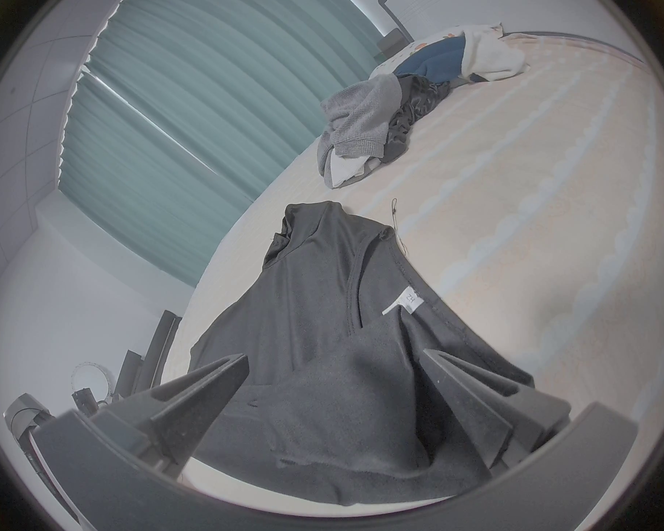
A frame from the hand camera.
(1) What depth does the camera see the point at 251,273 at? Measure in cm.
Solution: 43.6
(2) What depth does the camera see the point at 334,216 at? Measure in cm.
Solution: 25.7
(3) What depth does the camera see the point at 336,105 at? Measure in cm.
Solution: 29.0
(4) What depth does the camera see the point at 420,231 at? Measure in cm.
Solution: 16.8
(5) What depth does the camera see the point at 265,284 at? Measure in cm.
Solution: 32.8
